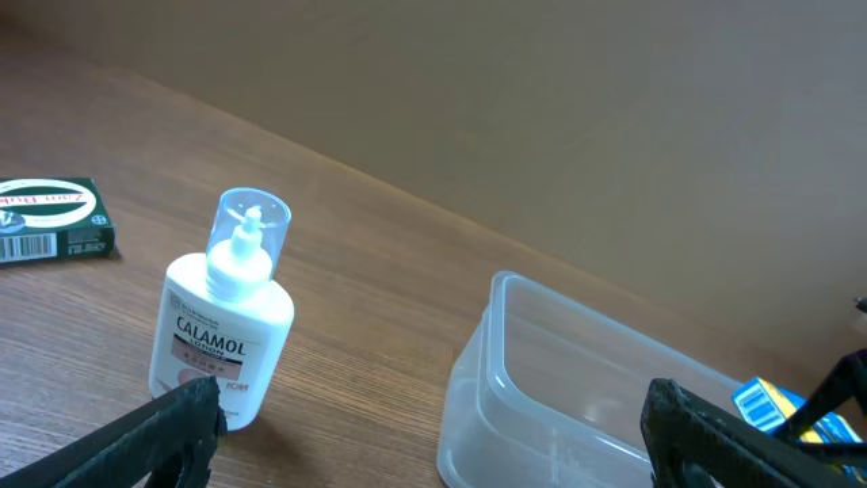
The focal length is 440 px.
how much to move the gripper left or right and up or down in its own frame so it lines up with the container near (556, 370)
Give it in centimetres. 10.1 centimetres right; 18.4 centimetres down
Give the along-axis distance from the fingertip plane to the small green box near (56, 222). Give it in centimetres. 18.2 centimetres
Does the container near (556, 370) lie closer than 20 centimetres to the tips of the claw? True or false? false
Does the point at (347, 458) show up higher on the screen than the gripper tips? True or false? false
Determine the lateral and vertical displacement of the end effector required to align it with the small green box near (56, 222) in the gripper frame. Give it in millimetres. 240 millimetres left; 37 millimetres down
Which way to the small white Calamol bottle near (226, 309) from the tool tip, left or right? left
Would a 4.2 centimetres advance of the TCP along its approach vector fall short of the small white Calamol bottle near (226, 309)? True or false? true
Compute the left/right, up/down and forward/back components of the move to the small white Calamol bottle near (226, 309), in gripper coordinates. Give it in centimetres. 9.1 centimetres left; 3.9 centimetres down; 9.0 centimetres forward
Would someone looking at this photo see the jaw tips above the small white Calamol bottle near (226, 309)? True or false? false
